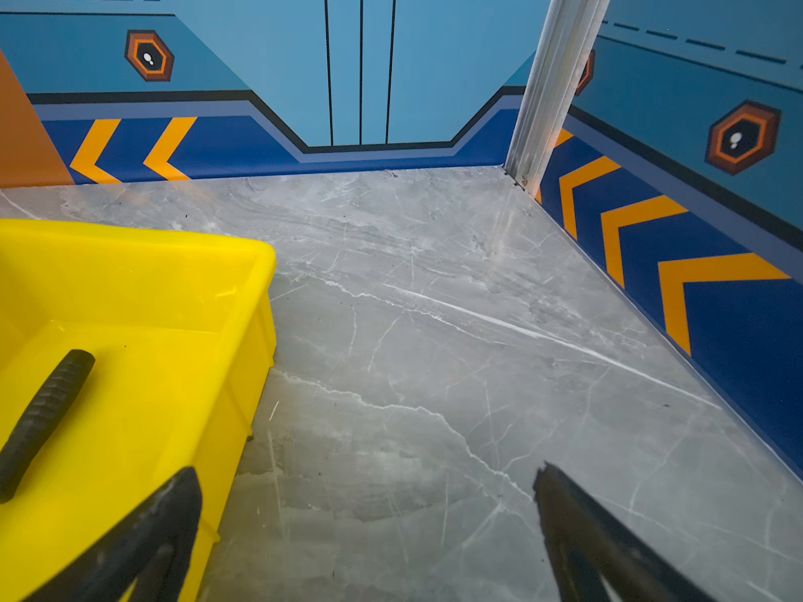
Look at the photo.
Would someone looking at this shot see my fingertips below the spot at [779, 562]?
no
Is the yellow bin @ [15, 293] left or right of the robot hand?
left
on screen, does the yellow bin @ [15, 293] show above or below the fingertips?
above
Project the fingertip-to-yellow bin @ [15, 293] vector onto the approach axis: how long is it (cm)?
12.3
